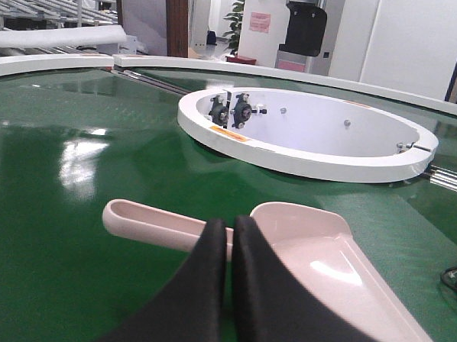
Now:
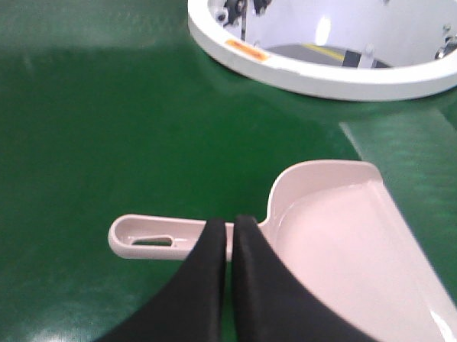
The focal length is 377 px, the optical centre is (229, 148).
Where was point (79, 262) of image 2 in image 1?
[55, 278]
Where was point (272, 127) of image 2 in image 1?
[250, 192]
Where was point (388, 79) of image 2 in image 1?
[353, 163]
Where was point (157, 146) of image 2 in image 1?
[142, 198]
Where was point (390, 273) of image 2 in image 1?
[364, 306]
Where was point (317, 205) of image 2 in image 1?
[293, 249]
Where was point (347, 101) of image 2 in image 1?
[317, 180]
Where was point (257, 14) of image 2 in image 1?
[237, 127]
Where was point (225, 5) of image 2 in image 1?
[210, 114]
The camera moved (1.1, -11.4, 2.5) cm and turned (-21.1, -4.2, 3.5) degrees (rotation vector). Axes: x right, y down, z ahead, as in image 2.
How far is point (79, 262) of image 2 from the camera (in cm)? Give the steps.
Same point in image 1: (55, 278)
Lens distortion: small
With the camera's turn undone = (55, 278) rotated by (21.1, 4.2, -3.5) degrees = (100, 141)
Shift in y = 141 - 262 = -121 px
Pixels from centre = 141 - 148 = -7 px
Depth = (focal length * move down - pixels from centre * move ahead) / shift = (377 * (-11.4) - (-7) * 2.5) / (-121) = (-4297.8 - (-17.5)) / (-121) = -4280.3 / (-121) = 35.4 cm
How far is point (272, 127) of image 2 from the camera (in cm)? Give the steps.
Same point in image 1: (250, 192)
Lens distortion: small
With the camera's turn undone = (250, 192) rotated by (21.1, 4.2, -3.5) degrees = (277, 48)
Shift in y = 48 - 127 = -79 px
Pixels from centre = 48 - 148 = -100 px
Depth = (focal length * move down - pixels from centre * move ahead) / shift = (377 * (-11.4) - (-100) * 2.5) / (-79) = (-4297.8 - (-250)) / (-79) = -4047.8 / (-79) = 51.2 cm
